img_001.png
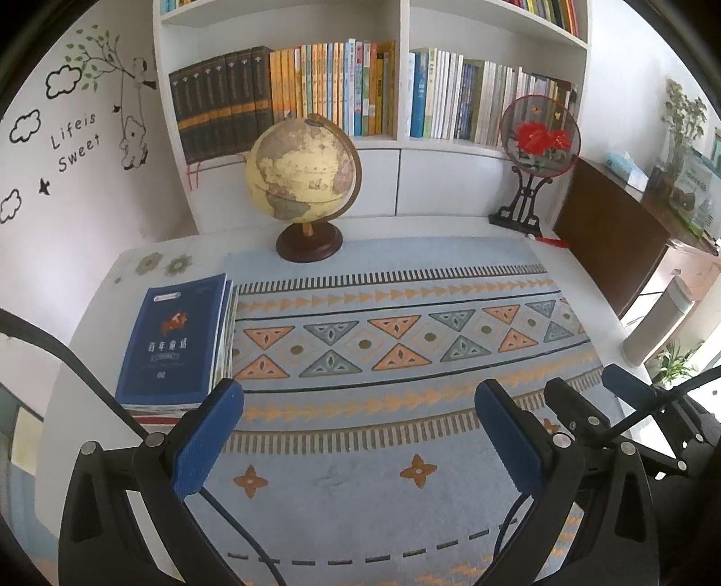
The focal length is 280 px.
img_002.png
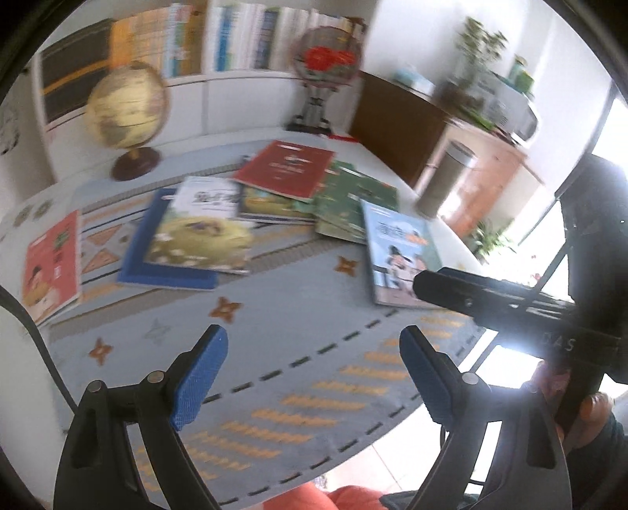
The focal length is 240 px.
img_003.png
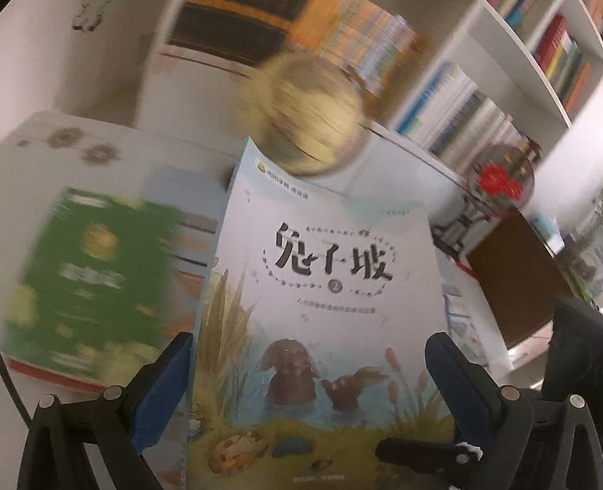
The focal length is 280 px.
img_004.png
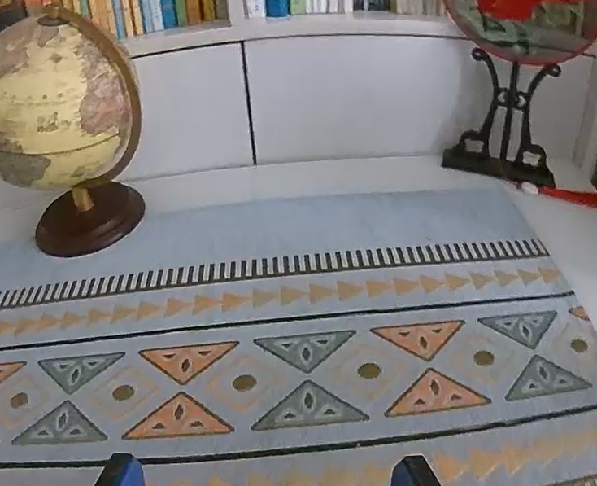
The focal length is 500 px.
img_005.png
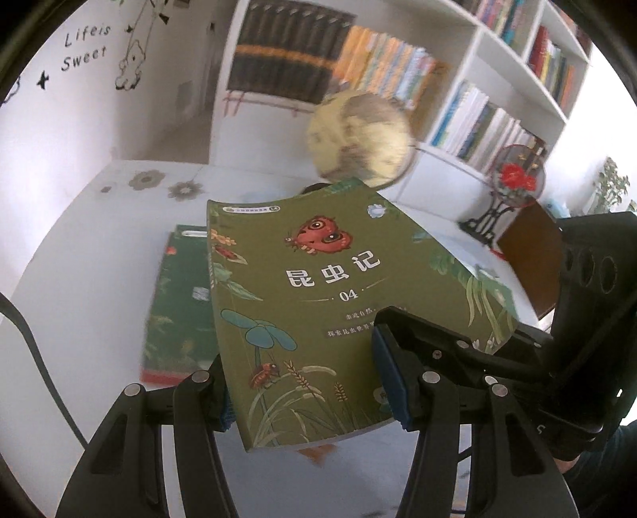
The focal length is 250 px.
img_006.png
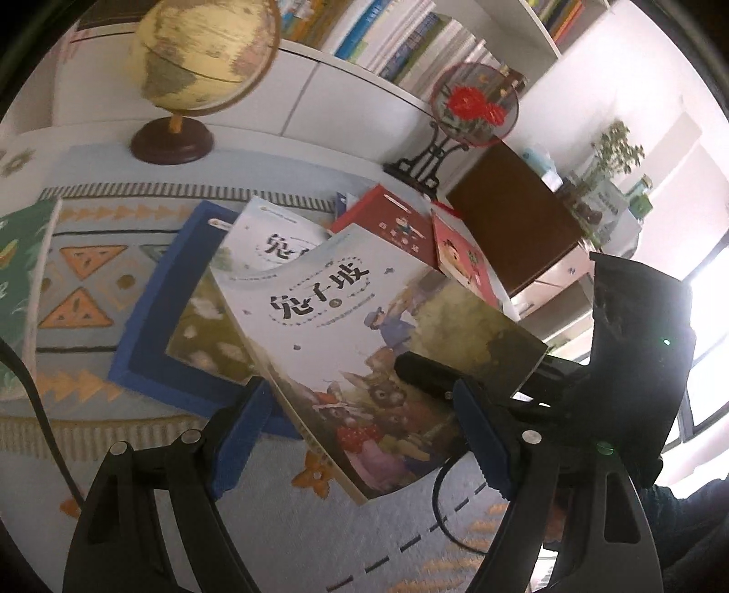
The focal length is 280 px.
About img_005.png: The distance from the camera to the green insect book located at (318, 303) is 13.5 centimeters.
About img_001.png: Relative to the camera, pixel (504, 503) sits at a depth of 23.3 centimeters.
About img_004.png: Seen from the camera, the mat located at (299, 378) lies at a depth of 38.3 centimeters.
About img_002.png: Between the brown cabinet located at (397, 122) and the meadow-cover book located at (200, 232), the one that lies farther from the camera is the brown cabinet.
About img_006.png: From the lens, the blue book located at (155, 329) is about 18.1 centimeters away.
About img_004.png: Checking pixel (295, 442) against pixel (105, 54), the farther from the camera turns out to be pixel (105, 54).
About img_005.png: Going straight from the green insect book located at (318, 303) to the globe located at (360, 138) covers 29.6 centimeters.
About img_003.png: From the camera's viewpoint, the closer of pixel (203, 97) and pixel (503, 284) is pixel (203, 97).
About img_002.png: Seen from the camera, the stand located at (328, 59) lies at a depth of 50.8 centimeters.
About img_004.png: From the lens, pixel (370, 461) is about 32.2 centimeters away.
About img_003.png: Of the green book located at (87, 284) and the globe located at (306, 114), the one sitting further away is the globe.
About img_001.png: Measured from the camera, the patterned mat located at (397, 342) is 40.4 centimeters away.
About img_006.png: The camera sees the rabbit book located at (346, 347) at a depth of 18.6 centimeters.
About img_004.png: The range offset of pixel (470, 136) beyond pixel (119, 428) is 28.6 centimeters.
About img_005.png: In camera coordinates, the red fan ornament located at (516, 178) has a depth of 51.5 centimeters.
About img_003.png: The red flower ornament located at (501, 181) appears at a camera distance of 55.7 centimeters.
